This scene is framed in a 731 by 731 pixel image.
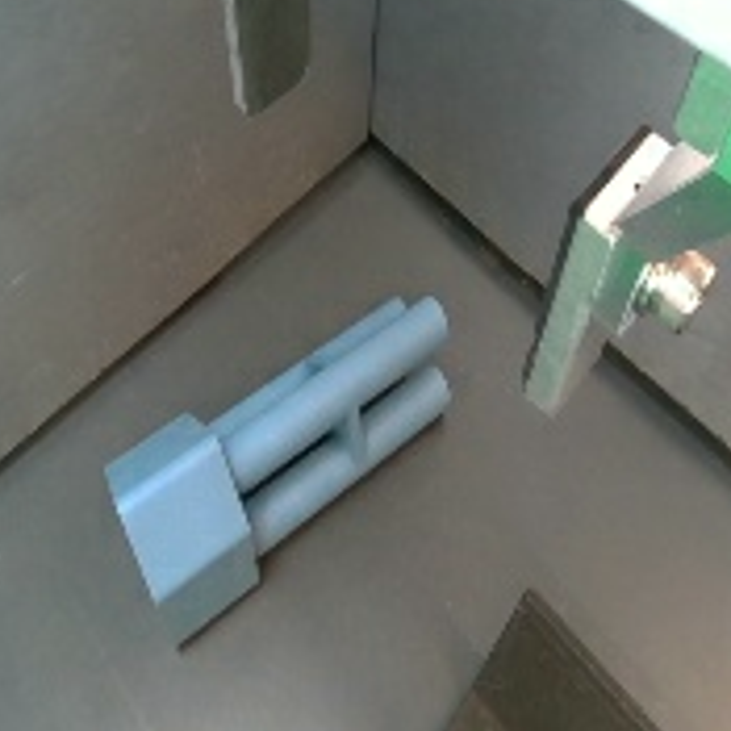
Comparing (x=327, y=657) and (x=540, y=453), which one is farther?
(x=540, y=453)

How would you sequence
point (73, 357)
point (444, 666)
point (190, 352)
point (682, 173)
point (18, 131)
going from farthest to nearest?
point (190, 352)
point (73, 357)
point (18, 131)
point (444, 666)
point (682, 173)

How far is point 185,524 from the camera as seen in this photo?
0.797 feet

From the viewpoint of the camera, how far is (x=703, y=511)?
0.308 meters

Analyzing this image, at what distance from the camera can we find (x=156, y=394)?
332mm

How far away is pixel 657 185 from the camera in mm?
106

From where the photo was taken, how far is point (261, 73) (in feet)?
0.530

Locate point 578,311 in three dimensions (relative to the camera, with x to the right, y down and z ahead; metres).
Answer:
(0.040, -0.008, 0.123)

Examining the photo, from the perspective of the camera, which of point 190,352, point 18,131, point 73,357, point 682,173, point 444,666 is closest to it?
point 682,173

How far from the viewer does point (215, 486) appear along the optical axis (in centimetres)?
24.7

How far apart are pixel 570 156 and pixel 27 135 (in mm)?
271

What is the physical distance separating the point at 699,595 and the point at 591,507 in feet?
0.172

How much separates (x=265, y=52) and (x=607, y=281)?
93mm

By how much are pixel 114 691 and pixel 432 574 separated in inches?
5.47

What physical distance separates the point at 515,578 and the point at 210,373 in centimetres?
16.8

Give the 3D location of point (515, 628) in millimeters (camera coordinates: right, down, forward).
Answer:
(58, 76, 254)

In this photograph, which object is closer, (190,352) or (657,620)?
(657,620)

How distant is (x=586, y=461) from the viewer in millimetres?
318

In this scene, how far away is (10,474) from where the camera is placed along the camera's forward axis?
312 millimetres

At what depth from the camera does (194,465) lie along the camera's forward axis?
24.3 cm

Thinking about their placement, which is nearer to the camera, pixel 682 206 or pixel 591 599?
pixel 682 206

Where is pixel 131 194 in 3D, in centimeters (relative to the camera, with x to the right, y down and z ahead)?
(-11.9, -6.6, 32.9)

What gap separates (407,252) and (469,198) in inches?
1.68
